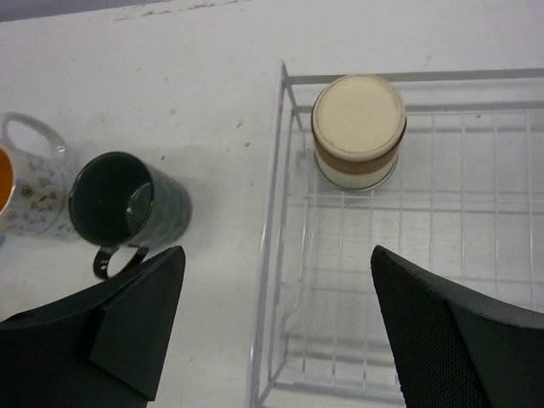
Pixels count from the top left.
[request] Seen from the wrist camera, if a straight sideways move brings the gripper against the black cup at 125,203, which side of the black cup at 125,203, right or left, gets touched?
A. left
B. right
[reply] B.
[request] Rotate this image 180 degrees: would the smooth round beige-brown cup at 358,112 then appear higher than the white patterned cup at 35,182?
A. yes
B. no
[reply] B.
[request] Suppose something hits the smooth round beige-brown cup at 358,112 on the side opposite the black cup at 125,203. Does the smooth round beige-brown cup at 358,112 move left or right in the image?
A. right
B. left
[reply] B.
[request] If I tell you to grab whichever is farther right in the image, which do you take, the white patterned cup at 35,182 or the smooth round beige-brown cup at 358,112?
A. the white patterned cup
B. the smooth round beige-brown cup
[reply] B.
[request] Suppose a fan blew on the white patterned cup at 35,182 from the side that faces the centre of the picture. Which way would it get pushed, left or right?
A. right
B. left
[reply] B.
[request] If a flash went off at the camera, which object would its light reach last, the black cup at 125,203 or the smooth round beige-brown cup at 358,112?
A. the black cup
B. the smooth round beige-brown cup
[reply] A.
